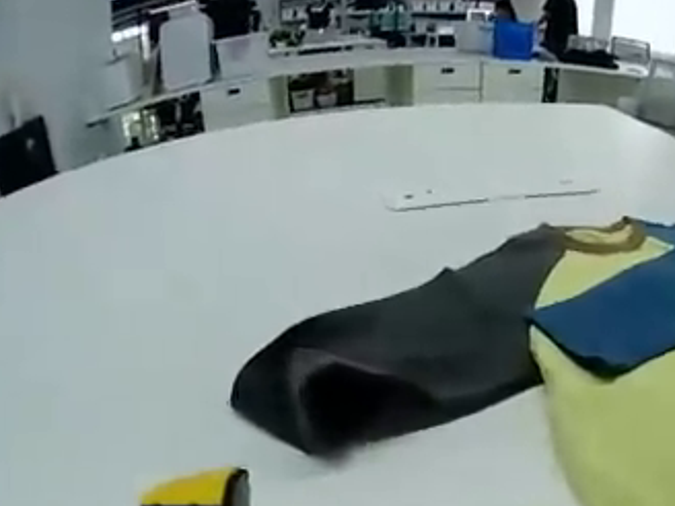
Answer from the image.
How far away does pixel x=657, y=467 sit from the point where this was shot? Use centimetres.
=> Somewhere near 17.8 cm.
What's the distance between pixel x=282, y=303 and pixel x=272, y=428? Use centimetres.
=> Somewhere around 13.9 cm.
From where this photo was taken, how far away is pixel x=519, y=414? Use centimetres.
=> Roughly 24.1 cm.
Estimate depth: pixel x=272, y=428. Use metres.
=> I'd say 0.262 m.
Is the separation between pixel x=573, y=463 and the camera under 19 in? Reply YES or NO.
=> YES
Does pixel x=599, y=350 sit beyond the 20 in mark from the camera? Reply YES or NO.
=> NO
